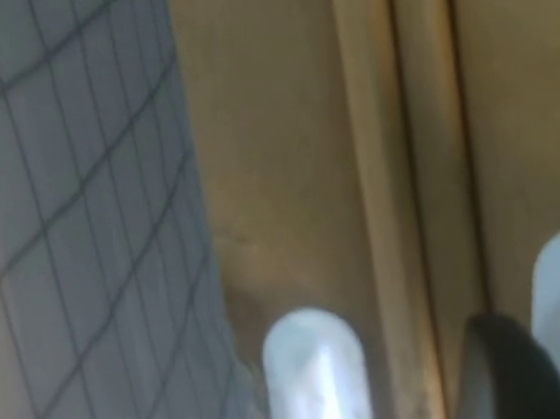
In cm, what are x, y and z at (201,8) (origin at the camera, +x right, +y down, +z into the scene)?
(-1.2, -3.0, 13.5)

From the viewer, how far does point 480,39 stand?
0.392 feet

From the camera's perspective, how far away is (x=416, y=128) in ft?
0.418

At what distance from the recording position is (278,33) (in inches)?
5.17

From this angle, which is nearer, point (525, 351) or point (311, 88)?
point (525, 351)

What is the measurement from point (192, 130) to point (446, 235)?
0.140 feet

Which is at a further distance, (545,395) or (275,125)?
(275,125)

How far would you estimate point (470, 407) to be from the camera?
0.375 ft

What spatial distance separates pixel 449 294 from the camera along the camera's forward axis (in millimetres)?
132

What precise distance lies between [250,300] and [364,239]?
0.074ft

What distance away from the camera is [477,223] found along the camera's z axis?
0.127m

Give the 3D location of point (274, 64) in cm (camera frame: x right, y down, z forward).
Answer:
(-0.1, -2.2, 13.3)

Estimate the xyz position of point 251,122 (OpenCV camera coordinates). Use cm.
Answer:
(-0.4, -1.3, 13.7)

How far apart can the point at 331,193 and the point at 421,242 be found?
0.015 m

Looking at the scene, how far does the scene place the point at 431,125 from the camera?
0.414 feet

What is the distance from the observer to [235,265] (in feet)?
0.472

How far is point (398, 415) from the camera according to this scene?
140mm

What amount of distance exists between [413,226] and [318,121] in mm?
21

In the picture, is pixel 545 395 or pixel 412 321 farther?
pixel 412 321
